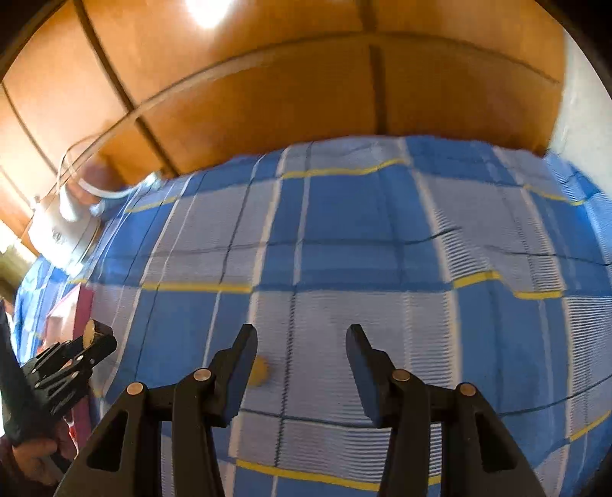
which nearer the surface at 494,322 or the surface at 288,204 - The surface at 494,322
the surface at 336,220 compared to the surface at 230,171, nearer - The surface at 336,220
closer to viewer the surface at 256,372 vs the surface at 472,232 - The surface at 256,372
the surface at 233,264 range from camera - 23.3 cm
